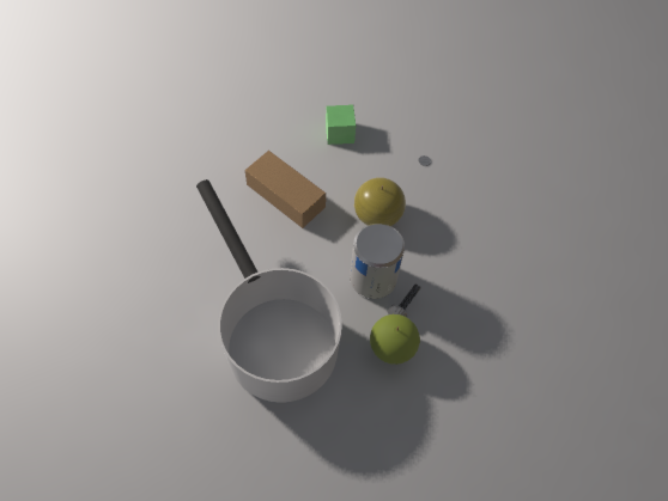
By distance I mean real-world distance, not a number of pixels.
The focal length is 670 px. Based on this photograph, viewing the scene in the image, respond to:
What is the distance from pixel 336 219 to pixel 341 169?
0.342ft

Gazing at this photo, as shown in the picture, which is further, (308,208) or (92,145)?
(92,145)

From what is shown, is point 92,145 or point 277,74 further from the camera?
point 277,74

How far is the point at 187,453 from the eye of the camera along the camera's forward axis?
0.919 meters

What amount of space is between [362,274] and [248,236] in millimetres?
219

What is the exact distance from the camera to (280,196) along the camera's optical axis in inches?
42.66

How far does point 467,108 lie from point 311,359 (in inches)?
22.35

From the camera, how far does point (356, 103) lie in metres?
1.246

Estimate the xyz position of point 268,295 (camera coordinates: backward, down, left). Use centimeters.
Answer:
(-102.0, 6.9, 9.9)

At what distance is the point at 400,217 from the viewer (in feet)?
3.536

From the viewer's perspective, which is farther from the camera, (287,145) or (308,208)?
(287,145)

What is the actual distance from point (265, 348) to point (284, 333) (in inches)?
1.48

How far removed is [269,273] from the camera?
0.963 m

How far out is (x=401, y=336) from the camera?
94.6 cm

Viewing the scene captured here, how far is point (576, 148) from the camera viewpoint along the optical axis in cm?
120.7

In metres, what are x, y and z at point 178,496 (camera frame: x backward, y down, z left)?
(-0.890, 0.330, 0.207)

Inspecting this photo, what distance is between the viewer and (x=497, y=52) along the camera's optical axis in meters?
1.322
